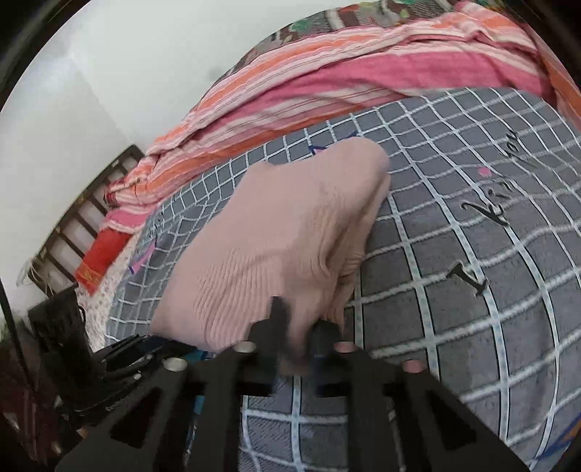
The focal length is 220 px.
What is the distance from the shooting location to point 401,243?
157 mm

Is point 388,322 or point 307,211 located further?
point 307,211

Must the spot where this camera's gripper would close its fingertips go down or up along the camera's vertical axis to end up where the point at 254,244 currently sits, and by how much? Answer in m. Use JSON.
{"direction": "up", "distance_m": 0.039}

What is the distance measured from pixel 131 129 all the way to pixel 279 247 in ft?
4.656

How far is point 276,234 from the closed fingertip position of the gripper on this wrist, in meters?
0.051

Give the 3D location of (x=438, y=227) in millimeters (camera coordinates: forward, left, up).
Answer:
(145, -109, 15)

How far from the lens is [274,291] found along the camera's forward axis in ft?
0.391

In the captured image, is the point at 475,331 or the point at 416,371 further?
the point at 475,331

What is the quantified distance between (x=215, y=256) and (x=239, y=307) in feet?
0.202

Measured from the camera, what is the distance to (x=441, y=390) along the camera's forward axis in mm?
50

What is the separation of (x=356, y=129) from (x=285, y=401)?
1.166ft

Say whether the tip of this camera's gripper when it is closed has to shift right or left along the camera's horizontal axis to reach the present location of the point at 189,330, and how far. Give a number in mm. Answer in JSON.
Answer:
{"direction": "left", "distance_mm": 75}

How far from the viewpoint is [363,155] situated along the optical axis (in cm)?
18.2

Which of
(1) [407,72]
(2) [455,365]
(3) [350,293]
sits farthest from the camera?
(1) [407,72]

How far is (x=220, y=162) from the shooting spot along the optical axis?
0.510m

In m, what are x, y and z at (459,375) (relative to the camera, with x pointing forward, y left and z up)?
(0.079, -0.086, -0.067)

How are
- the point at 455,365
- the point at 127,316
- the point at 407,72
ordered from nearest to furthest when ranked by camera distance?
the point at 455,365 < the point at 407,72 < the point at 127,316

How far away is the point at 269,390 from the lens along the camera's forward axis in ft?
0.222

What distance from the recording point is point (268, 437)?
0.361 ft

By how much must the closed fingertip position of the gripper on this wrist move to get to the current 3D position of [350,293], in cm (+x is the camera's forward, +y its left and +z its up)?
(2.0, -3.7, 0.5)

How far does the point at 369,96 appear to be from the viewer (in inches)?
12.19

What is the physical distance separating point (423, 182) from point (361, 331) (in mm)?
159

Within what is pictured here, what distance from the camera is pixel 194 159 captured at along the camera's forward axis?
20.68 inches

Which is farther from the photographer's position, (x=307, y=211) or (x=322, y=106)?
(x=322, y=106)

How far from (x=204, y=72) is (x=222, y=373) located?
1063mm

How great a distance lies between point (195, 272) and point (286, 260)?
0.288ft

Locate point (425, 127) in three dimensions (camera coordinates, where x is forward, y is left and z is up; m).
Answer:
(0.239, -0.181, 0.165)
